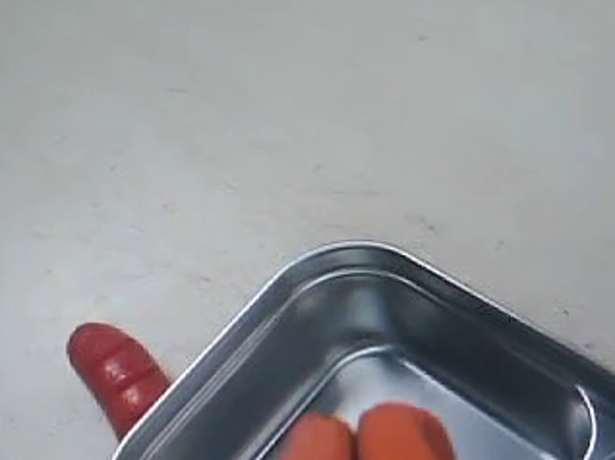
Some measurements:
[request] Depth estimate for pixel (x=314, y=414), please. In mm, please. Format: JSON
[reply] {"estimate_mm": 397}
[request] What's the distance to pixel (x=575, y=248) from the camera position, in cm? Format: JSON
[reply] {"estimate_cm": 41.8}
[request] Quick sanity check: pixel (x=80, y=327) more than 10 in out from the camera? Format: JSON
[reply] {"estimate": true}
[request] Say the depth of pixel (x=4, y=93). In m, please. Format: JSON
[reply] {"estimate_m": 0.556}
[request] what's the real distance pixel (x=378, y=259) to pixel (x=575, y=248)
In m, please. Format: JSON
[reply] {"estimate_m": 0.105}
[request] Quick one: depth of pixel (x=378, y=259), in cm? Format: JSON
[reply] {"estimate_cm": 36.6}
